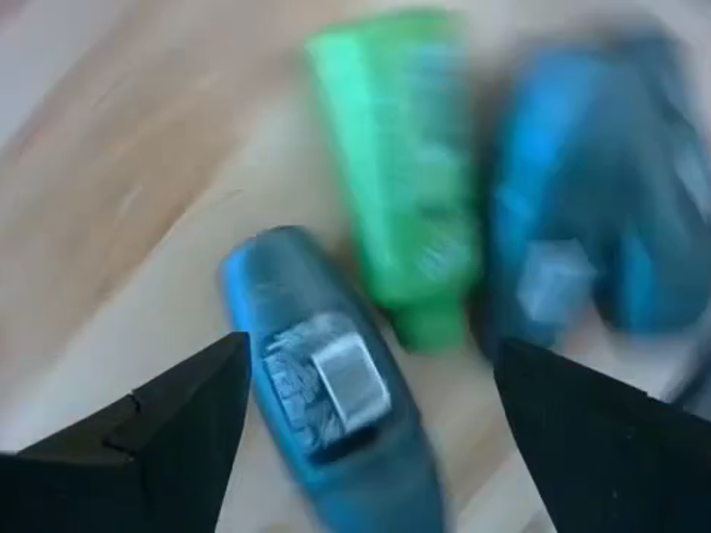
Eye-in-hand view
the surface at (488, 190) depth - 149 millimetres.
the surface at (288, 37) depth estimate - 139 millimetres.
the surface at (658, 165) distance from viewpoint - 155 millimetres.
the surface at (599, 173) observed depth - 151 millimetres.
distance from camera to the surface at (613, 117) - 149 millimetres.
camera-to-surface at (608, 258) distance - 166 millimetres.
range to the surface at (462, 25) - 160 millimetres.
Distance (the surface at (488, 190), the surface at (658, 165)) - 56 millimetres.
